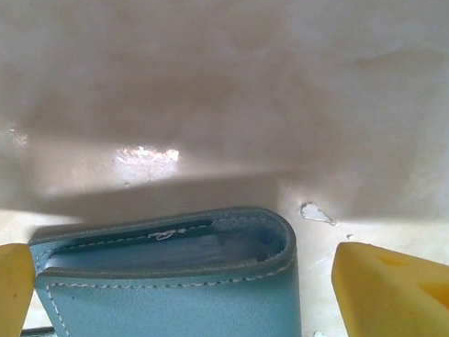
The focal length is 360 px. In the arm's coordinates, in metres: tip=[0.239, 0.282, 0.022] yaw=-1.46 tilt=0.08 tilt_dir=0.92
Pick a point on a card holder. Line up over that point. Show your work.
Card holder: at (211, 274)
Where the gripper would land: (184, 260)
Offset right in the picture ≈ 0.007 m
Offset up in the picture ≈ 0.001 m
Picture right, in the arm's axes = (cos(yaw), sin(yaw)) = (cos(-1.46), sin(-1.46)) = (0.111, -0.994)
Picture up, in the arm's axes = (-sin(yaw), cos(yaw)) = (0.994, 0.111)
Move = offset right · picture right + offset up · picture up = 0.007 · (0.111, -0.994) + 0.001 · (0.994, 0.111) = (0.002, -0.007) m
Target = tip + move = (0.239, 0.282) + (0.002, -0.007) = (0.241, 0.275) m
Distance to move = √(0.002² + (-0.007)²) = 0.007 m
Lined up before moving (within 0.02 m)? 0.007 < 0.02, so yes
